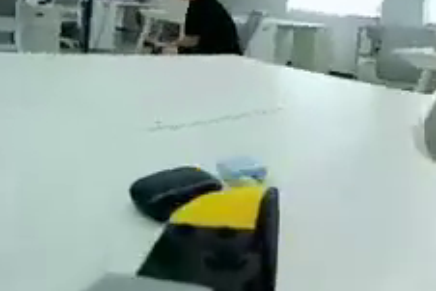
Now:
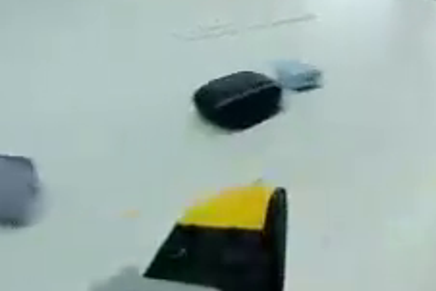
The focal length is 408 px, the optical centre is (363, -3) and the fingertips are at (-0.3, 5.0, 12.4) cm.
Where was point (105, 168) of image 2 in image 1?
[37, 245]
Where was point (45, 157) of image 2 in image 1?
out of view
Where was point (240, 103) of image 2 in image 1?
[176, 198]
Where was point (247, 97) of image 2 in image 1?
[185, 192]
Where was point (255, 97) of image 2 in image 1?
[191, 193]
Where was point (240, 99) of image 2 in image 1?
[176, 194]
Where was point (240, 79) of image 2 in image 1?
[180, 174]
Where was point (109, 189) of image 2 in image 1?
[37, 264]
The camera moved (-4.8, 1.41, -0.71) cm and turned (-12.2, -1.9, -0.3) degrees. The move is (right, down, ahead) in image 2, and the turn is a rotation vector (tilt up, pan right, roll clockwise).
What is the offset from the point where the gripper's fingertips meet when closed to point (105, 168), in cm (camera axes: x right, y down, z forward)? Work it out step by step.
Same point in image 1: (37, 245)
Lens distortion: too large to triangulate
Estimated depth ≈ 23.2 cm
Right of the camera ≈ -18.7 cm
Down from the camera ≈ 12.4 cm
Offset = (right, down, depth) - fingertips = (-18.7, 12.4, 23.2) - (-0.3, 5.0, 12.4) = (-18.4, 7.4, 10.8) cm
Between the fingers? no
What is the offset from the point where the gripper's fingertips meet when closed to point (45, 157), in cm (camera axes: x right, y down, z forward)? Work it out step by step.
Same point in image 1: out of view, so can't triangulate
Estimated depth ≈ 21.9 cm
Right of the camera ≈ -24.0 cm
Down from the camera ≈ 12.0 cm
Offset = (right, down, depth) - fingertips = (-24.0, 12.0, 21.9) - (-0.3, 5.0, 12.4) = (-23.7, 7.0, 9.5) cm
Between the fingers? no
